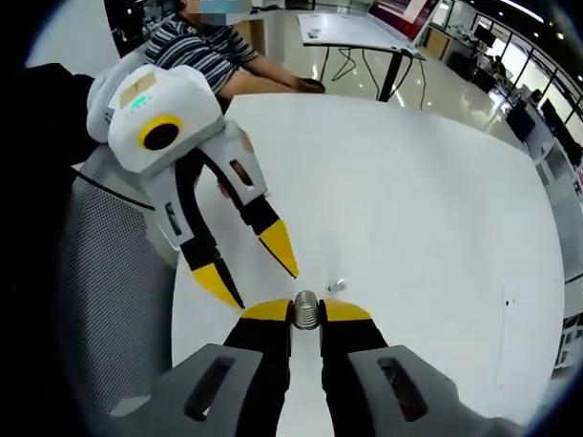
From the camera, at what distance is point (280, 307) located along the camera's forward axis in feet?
0.322

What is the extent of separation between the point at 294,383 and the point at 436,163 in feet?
1.435

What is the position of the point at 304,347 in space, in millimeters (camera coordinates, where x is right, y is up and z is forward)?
(14, -154, 205)

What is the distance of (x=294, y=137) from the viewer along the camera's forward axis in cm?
33.8

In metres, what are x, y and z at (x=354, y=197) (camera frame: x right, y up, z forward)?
(0.092, 0.030, 0.286)

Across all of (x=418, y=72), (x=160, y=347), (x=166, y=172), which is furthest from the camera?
(x=418, y=72)

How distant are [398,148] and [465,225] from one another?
0.193m

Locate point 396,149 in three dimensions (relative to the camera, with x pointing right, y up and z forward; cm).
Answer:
(19.6, 12.9, 32.6)

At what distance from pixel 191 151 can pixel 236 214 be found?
15.6 centimetres

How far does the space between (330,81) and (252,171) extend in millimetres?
1895

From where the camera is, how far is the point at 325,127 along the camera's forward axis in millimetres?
349

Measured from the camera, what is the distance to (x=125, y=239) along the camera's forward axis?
0.199m

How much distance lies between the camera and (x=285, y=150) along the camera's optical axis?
326mm

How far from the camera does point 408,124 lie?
1.175 ft

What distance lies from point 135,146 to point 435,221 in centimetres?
36.8

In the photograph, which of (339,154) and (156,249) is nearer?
(156,249)

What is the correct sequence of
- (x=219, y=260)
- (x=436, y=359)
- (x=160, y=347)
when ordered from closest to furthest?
(x=219, y=260) < (x=436, y=359) < (x=160, y=347)

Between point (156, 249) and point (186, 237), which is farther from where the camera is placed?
point (156, 249)

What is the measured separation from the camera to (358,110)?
37.3 centimetres

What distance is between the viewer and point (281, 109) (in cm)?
37.5

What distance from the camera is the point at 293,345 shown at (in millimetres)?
206

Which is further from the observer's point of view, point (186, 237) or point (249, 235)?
point (249, 235)

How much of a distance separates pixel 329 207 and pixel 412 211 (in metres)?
0.135
